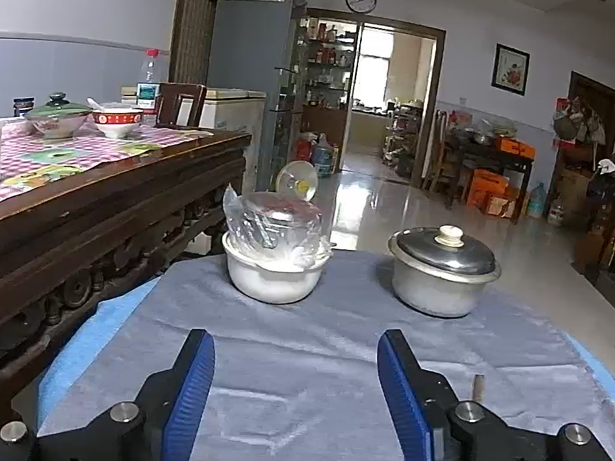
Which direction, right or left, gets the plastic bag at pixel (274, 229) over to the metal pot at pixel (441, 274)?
right
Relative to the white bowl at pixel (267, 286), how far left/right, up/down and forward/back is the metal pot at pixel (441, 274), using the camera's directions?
28.3 centimeters to the right, 1.5 centimeters up and 0.2 centimeters back
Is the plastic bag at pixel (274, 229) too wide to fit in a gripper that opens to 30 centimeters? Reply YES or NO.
NO
